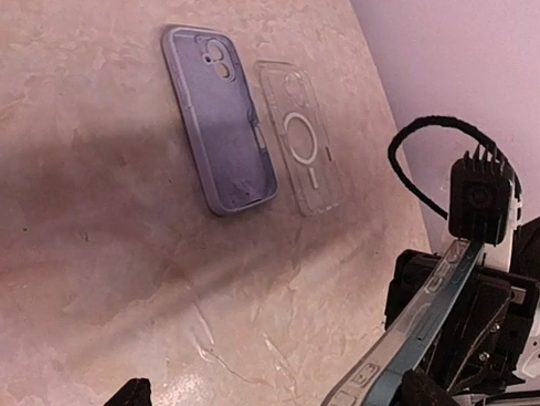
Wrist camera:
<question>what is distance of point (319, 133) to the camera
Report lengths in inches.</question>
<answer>16.6 in.</answer>
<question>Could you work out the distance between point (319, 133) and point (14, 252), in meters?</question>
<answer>0.328 m.</answer>
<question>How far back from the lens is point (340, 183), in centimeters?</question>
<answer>43.1 cm.</answer>
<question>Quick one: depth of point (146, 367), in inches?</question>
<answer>8.4 in.</answer>
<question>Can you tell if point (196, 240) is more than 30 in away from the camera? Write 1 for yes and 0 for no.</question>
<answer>0</answer>
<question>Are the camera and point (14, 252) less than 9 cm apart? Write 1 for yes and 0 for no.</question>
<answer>0</answer>
